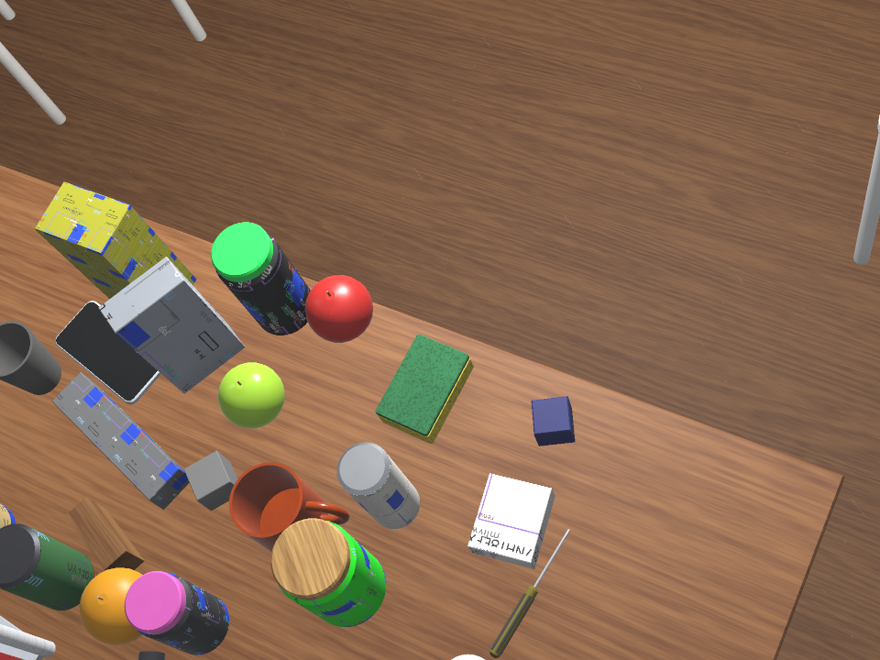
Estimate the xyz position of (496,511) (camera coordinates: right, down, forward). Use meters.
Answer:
(0.057, 0.184, 1.212)

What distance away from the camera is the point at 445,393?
1273 millimetres

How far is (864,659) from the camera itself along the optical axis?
195.4 cm

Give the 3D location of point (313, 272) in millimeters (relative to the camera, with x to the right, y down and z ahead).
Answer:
(-260, -118, 2479)

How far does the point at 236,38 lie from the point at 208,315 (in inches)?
64.50

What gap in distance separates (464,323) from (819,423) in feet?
2.26

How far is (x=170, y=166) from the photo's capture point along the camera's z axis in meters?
2.67

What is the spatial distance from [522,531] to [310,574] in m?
0.22

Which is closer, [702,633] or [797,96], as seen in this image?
[702,633]

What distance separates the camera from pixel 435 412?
1.27 meters

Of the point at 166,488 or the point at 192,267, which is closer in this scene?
the point at 166,488

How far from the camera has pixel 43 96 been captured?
2.71 metres

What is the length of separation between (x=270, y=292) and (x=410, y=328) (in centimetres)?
16.5

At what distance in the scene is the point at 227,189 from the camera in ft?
8.57

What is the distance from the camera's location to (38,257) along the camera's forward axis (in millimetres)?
1503

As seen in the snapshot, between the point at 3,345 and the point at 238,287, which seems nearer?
the point at 238,287

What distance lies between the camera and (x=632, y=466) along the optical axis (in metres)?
1.23
